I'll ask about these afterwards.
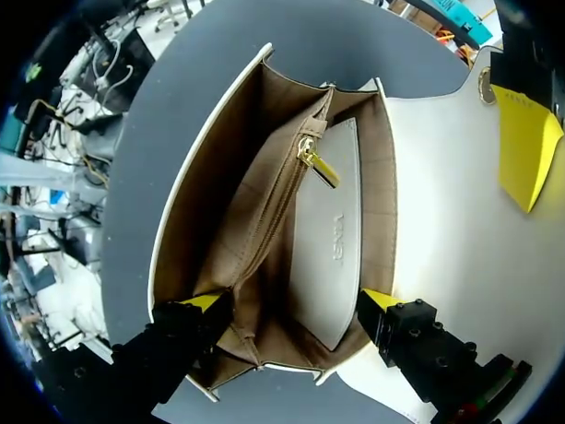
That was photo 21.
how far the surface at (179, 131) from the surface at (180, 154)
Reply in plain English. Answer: From the surface at (179, 131) to the surface at (180, 154) it is 3.0 cm.
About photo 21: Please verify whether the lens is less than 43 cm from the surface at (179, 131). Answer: Yep.
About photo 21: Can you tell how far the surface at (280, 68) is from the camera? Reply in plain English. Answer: The surface at (280, 68) appears at a camera distance of 19.8 cm.
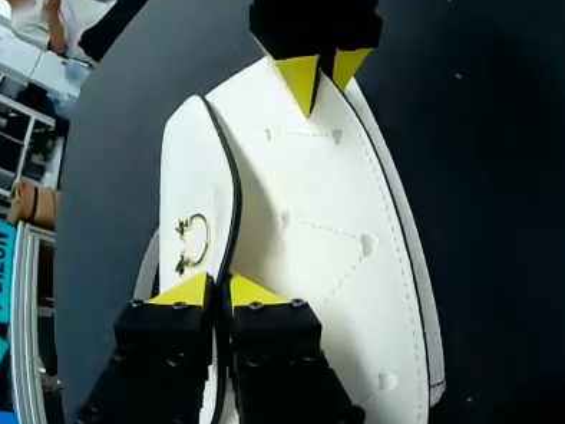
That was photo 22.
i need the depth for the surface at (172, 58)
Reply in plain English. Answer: The surface at (172, 58) appears at a camera distance of 32.5 cm.
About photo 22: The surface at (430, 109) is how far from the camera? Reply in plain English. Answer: Looking through the camera, the surface at (430, 109) is about 14.8 cm away.
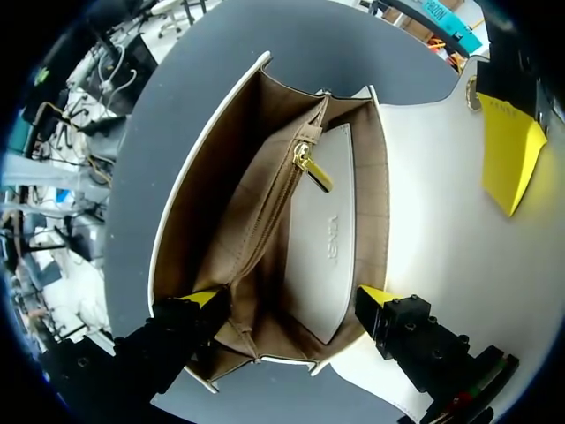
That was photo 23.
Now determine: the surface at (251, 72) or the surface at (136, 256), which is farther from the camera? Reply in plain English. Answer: Of the two, the surface at (251, 72) and the surface at (136, 256), the farther is the surface at (136, 256).
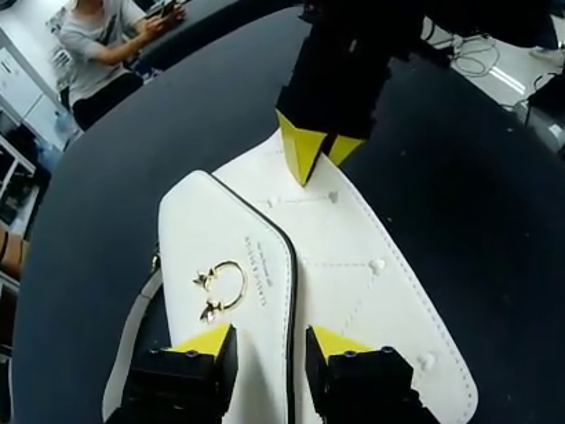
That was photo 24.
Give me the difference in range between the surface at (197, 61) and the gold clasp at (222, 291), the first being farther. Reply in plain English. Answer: The surface at (197, 61) is more remote from the camera than the gold clasp at (222, 291) by 37.2 cm.
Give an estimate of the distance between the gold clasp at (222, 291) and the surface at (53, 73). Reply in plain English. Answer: As the crow flies, the gold clasp at (222, 291) to the surface at (53, 73) is 535.2 cm.
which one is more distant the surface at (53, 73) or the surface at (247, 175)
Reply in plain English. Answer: In terms of distance to the camera, between the surface at (53, 73) and the surface at (247, 175) the larger belongs to the surface at (53, 73).
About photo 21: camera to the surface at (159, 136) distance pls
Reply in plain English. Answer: From the lens, the surface at (159, 136) is about 18.6 cm away.
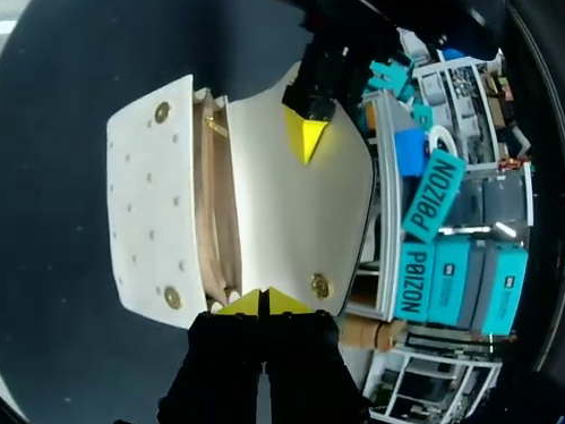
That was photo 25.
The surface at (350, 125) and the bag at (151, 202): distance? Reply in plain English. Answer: The distance from the surface at (350, 125) to the bag at (151, 202) is 15.8 cm.
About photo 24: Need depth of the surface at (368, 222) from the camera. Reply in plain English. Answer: Seen from the camera, the surface at (368, 222) lies at a depth of 13.9 cm.
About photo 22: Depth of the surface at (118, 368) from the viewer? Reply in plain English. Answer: The photo places the surface at (118, 368) at a depth of 6.5 cm.
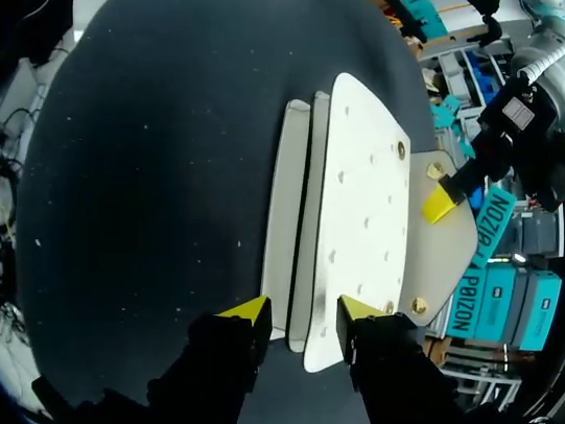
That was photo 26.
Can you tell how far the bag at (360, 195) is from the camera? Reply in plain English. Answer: The bag at (360, 195) lies at roughly 14.0 cm from the camera.
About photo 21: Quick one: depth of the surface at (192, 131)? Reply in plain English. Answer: The surface at (192, 131) lies at roughly 18.8 cm from the camera.
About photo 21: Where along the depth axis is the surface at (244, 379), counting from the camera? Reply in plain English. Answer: Looking through the camera, the surface at (244, 379) is about 17.6 cm away.
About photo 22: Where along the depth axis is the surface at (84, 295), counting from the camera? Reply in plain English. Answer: The estimated depth of the surface at (84, 295) from the camera is 30.4 cm.
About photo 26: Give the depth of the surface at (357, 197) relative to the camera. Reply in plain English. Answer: Judging by eye, the surface at (357, 197) is 13.8 cm from the camera.
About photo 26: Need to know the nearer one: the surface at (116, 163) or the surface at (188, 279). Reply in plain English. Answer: Of the surface at (116, 163) and the surface at (188, 279), the shallower in depth is the surface at (116, 163).
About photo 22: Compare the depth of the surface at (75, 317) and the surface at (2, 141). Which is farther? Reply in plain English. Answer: Between the surface at (75, 317) and the surface at (2, 141), the one lying at greater depth is the surface at (2, 141).
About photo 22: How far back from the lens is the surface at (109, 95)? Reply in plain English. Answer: The depth at the surface at (109, 95) is 42.5 cm.
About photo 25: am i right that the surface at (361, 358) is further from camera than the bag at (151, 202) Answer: Yep.
